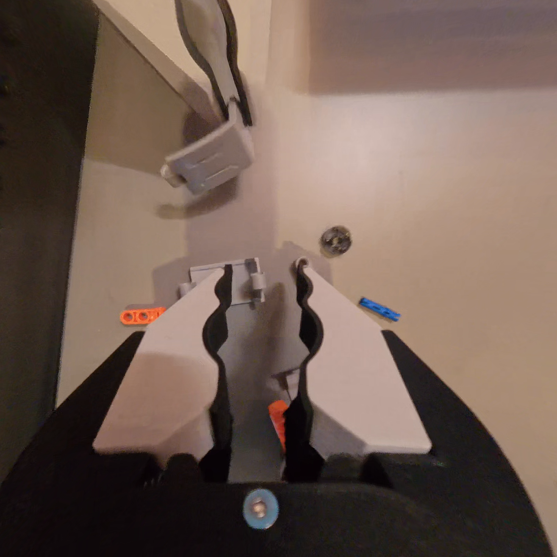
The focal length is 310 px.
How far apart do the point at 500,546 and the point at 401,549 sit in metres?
0.018

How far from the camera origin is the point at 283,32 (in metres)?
0.170

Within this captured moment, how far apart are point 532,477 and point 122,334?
272 millimetres

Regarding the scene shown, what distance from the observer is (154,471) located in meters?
0.058

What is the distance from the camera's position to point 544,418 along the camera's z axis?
19.6 centimetres

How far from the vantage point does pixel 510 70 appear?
0.183 metres

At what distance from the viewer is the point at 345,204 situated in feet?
0.584

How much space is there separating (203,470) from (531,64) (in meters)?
0.296

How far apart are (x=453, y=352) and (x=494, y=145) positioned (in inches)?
4.75

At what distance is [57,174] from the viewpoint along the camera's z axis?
0.150 m

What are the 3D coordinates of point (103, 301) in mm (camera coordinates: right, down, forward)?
(-99, 14, 166)

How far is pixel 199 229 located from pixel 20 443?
5.83 inches

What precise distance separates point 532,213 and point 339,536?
0.699ft

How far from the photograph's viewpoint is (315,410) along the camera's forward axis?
2.70 inches

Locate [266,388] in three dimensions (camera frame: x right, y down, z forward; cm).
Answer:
(-0.8, 6.7, 17.8)

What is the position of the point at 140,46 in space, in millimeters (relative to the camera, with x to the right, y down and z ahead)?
(-49, -79, 108)

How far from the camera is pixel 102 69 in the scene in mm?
161

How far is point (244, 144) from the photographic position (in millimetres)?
136
